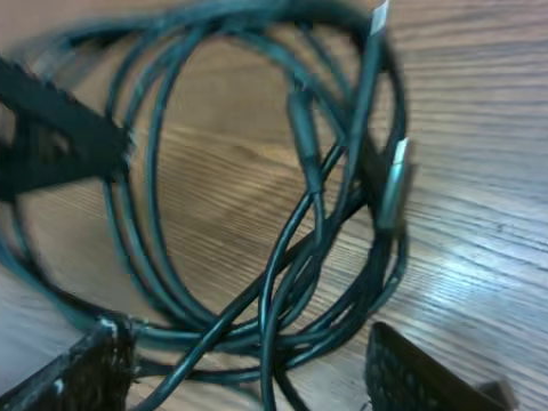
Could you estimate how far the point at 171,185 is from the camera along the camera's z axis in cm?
31.4

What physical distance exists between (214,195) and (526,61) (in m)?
0.224

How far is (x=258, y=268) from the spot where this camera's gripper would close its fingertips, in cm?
16.6

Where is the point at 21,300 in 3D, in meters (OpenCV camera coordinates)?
(-0.252, 0.095, 0.353)

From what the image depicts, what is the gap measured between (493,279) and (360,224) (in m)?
0.078

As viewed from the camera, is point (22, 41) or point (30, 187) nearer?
point (30, 187)

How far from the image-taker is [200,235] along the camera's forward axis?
11.32 inches

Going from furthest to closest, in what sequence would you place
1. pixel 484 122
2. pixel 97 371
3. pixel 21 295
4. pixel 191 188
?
pixel 21 295, pixel 191 188, pixel 484 122, pixel 97 371

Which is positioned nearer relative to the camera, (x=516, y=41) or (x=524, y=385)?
(x=524, y=385)

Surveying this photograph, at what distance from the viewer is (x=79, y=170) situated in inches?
4.68

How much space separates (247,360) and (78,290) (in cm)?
18.0

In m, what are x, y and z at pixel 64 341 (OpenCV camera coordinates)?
(-0.185, 0.120, 0.315)

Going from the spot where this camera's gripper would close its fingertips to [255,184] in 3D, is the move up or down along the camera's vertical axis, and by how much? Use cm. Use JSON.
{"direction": "up", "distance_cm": 5.0}

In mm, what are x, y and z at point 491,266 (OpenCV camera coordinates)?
(118, 33, 206)

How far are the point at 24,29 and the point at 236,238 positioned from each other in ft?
1.629

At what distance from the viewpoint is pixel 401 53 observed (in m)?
0.263

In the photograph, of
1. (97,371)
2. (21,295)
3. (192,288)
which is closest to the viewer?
(97,371)

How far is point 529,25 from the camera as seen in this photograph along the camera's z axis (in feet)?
0.766

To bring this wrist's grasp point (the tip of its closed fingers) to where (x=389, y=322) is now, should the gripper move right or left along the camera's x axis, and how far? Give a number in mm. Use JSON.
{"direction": "right", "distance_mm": 72}

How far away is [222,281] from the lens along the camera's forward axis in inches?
10.58

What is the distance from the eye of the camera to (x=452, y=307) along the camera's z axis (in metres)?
0.208

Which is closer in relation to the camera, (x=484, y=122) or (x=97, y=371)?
(x=97, y=371)

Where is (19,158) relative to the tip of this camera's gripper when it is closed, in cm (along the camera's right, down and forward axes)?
(-7.4, -4.9, 1.5)

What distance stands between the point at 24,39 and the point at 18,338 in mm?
414

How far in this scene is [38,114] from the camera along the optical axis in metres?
0.109

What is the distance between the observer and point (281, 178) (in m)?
0.273

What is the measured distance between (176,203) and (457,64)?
8.99 inches
